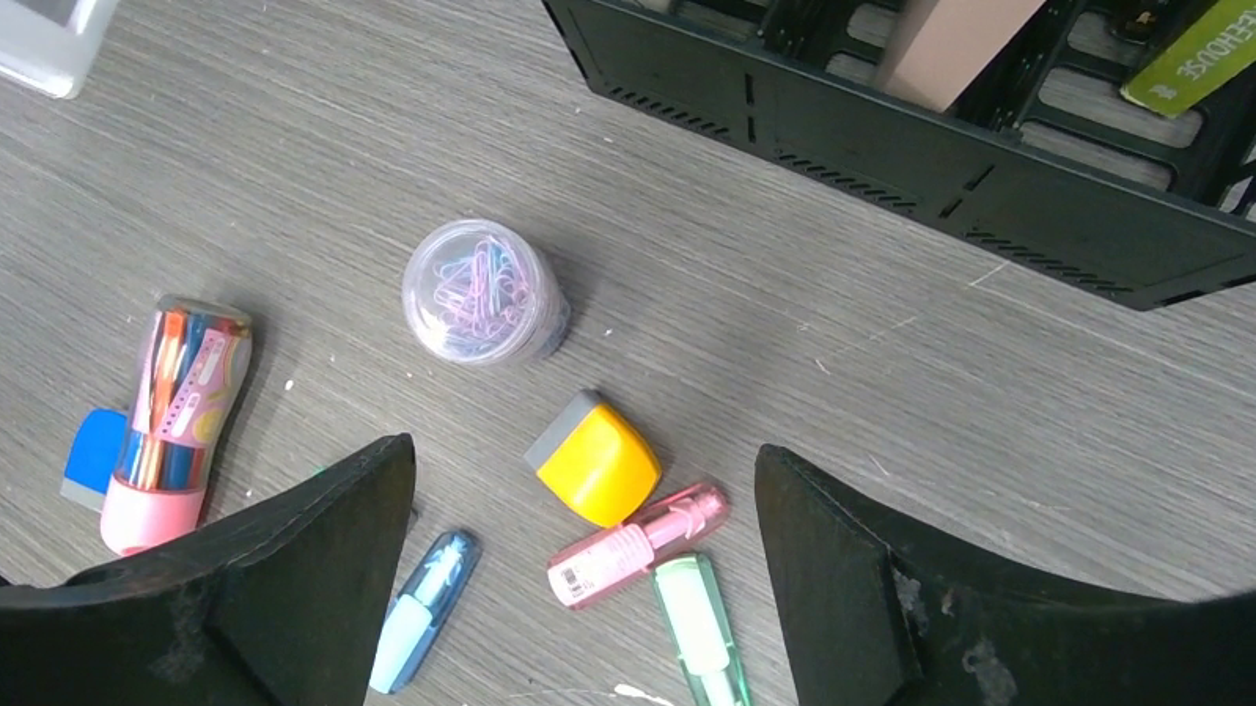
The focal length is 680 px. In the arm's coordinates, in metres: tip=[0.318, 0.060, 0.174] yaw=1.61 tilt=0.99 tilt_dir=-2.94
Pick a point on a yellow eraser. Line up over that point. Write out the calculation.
Yellow eraser: at (591, 459)
Where the gripper would land: (670, 447)
Error right in the image: about -0.031 m
Error up in the image: about -0.005 m
Image right, in the arm's axes = (cos(yaw), sin(yaw)) = (cos(1.61), sin(1.61)) = (-0.039, 0.999)
Image up, in the arm's axes = (-sin(yaw), cos(yaw)) = (-0.999, -0.039)
Move = error right * image right + error up * image up = -0.031 * (-0.039, 0.999) + (-0.005) * (-0.999, -0.039) = (0.006, -0.031) m
Goal = tip + move = (0.318, 0.060) + (0.006, -0.031) = (0.324, 0.029) m
Distance to move = sqrt(0.006^2 + (-0.031)^2) = 0.032 m
Lined up already (within 0.02 m)? 0.032 >= 0.02, so no
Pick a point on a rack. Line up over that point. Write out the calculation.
Rack: at (739, 69)
Where the gripper would land: (670, 447)
Error right in the image: about 0.034 m
Error up in the image: about 0.131 m
Image right, in the arm's axes = (cos(yaw), sin(yaw)) = (cos(1.61), sin(1.61)) = (-0.039, 0.999)
Image up, in the arm's axes = (-sin(yaw), cos(yaw)) = (-0.999, -0.039)
Move = error right * image right + error up * image up = 0.034 * (-0.039, 0.999) + 0.131 * (-0.999, -0.039) = (-0.132, 0.029) m
Goal = tip + move = (0.318, 0.060) + (-0.132, 0.029) = (0.186, 0.089) m
Distance to move = sqrt((-0.132)^2 + 0.029^2) = 0.135 m
Lined up already (within 0.02 m)? 0.135 >= 0.02, so no
